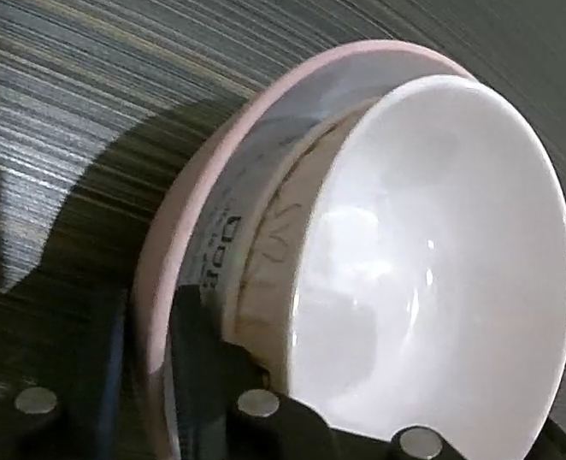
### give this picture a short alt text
nested bowls on a dark streaky surface, with black gripper parts along the bottom edge.

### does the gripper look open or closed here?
hard to tell from this view

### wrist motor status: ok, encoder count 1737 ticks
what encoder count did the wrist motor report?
1737 ticks

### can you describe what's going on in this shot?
a bowl with a shiny white inside sits within a larger pink-rimmed one, on a dark surface with fine streaks. black gripper parts with round metal screw heads reach in from the bottom, and a shadow falls to the left of the bowls.

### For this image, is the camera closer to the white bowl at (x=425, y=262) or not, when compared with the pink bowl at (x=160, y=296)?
nope

